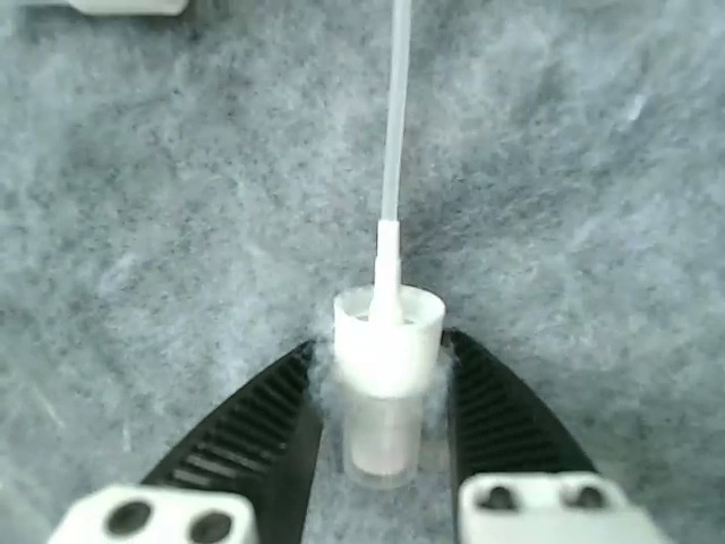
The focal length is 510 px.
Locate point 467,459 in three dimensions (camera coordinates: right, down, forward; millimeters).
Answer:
(18, 32, 86)

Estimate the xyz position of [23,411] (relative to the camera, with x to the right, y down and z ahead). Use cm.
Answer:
(-8.7, 3.6, 13.2)

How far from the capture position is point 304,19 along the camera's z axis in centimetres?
9.7

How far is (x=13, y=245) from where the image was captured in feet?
0.381

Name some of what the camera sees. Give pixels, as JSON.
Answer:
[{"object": "table", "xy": [148, 204]}]

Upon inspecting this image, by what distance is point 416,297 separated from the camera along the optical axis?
0.113m

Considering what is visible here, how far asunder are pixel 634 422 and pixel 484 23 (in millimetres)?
94

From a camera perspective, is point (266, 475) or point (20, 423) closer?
point (266, 475)

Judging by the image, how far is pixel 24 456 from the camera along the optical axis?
0.448 ft

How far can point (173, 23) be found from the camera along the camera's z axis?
3.92 inches

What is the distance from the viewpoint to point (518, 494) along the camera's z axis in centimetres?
7.4

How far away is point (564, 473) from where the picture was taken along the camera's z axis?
79 millimetres

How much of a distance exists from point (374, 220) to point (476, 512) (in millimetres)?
61

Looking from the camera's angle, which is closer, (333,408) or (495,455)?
(495,455)

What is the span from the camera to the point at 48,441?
0.135 m

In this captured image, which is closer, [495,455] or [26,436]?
[495,455]

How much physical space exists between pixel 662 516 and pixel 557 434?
6.8 centimetres
